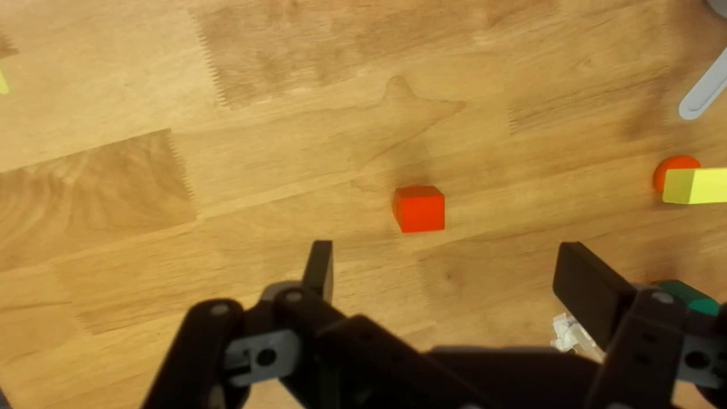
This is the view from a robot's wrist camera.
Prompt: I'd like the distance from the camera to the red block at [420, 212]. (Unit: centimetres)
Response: 31.1 centimetres, roughly.

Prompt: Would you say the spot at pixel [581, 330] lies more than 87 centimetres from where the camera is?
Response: No

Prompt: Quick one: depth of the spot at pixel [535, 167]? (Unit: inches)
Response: It's 13.9 inches away.

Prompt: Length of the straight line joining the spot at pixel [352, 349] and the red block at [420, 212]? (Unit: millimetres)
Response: Roughly 229 millimetres in a straight line.

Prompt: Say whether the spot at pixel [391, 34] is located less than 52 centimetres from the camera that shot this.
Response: Yes

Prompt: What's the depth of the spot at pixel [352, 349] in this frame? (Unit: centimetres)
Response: Its depth is about 8.7 centimetres.

